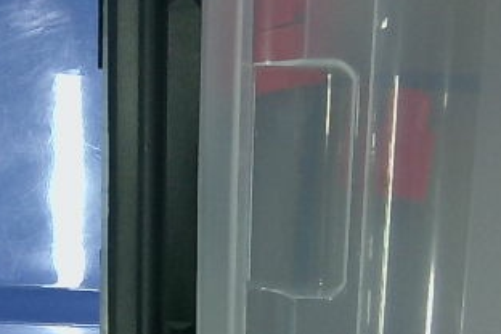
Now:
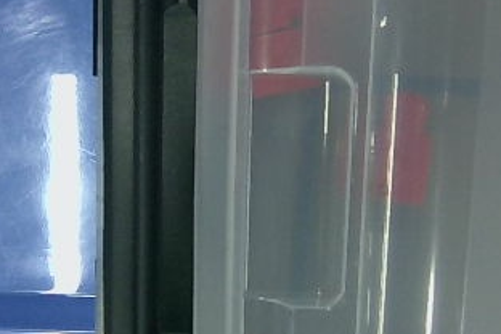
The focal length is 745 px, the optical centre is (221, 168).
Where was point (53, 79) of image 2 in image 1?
[58, 75]
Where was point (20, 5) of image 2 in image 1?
[25, 1]
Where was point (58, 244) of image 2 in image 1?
[63, 239]
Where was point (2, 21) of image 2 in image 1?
[8, 17]
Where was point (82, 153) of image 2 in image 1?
[87, 148]
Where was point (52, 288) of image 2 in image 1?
[56, 281]
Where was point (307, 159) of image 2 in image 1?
[309, 155]
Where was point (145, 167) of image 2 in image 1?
[149, 158]
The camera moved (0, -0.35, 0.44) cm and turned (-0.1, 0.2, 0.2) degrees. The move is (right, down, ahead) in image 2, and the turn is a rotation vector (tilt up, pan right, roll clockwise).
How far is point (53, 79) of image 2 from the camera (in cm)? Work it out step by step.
Match in image 1: (58, 75)
Lens distortion: small
Without the rotation = (58, 75) rotated by (0.1, -0.2, -0.2) degrees = (55, 74)
Parallax in y = 74 - 79 = -5 px, too small to triangulate
Estimated depth ≈ 40.6 cm
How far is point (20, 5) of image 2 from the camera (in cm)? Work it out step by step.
Match in image 1: (25, 1)
Lens distortion: small
Without the rotation = (25, 1) rotated by (0.1, -0.2, -0.2) degrees = (22, 0)
Parallax in y = 0 - 5 = -5 px, too small to triangulate
Estimated depth ≈ 40.0 cm
